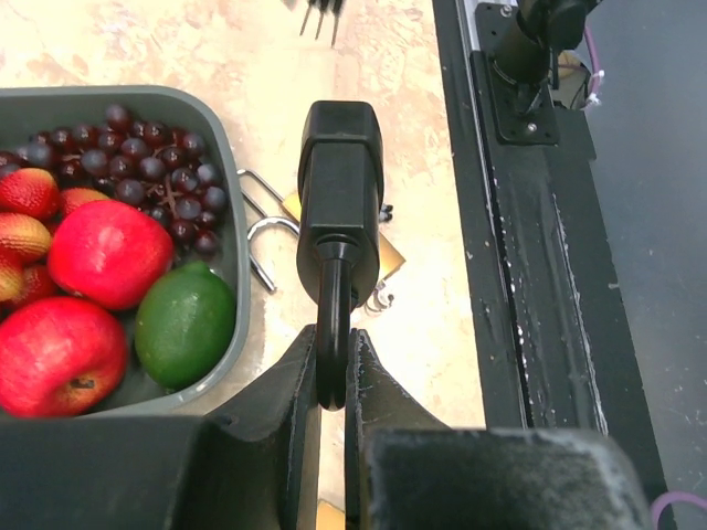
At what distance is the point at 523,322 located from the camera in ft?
1.284

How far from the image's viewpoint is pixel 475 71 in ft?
1.605

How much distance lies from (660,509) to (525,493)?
0.414 metres

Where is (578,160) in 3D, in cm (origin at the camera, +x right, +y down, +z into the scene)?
(23.5, -11.6, 46.1)

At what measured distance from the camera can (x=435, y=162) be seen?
44.0 centimetres

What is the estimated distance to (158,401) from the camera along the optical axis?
26.7 cm

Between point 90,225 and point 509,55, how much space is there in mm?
432

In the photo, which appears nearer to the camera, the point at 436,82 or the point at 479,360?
the point at 479,360

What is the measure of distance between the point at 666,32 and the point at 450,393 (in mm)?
559

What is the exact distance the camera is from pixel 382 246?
37.9cm

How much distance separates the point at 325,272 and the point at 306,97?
0.373 meters

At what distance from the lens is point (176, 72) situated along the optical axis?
42.6 cm

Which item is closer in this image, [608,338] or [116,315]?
[116,315]

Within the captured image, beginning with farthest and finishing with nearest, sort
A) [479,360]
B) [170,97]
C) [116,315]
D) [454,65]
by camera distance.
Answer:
1. [454,65]
2. [479,360]
3. [170,97]
4. [116,315]

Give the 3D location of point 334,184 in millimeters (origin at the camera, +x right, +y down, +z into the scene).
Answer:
(-7, -24, 121)

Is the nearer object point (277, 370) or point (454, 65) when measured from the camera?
point (277, 370)

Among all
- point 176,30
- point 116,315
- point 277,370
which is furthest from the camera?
point 176,30

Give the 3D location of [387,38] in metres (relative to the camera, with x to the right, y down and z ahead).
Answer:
(0.030, -0.263, 0.488)

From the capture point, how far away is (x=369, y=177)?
0.408 feet

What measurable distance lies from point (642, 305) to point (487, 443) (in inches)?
18.05

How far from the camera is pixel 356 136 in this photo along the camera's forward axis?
0.421 ft

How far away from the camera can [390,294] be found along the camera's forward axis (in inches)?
14.90

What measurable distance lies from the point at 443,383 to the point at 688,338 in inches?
9.85
